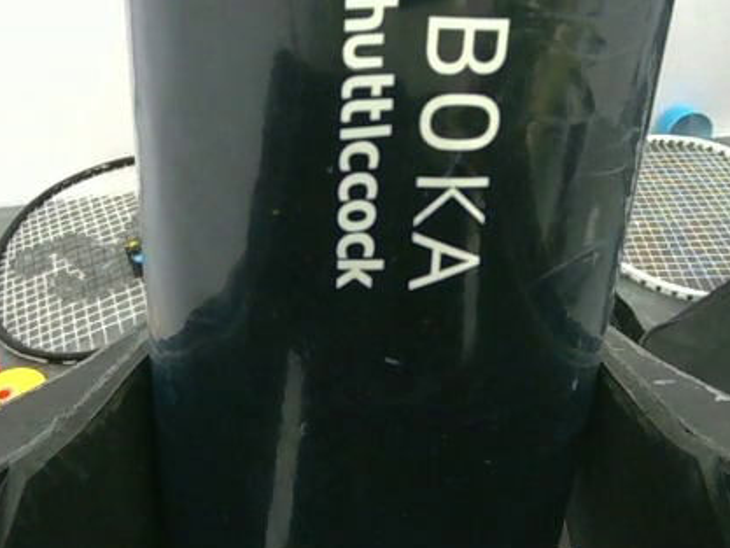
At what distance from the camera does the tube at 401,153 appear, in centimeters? The camera is 7 centimeters from the tube at 401,153.
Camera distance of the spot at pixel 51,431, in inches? Approximately 3 inches.
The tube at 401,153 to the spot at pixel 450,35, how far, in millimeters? Approximately 12 millimeters.
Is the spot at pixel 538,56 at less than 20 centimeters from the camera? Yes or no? Yes
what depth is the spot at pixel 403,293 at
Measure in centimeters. Somewhere near 8 centimeters.
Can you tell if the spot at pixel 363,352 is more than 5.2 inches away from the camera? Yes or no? No
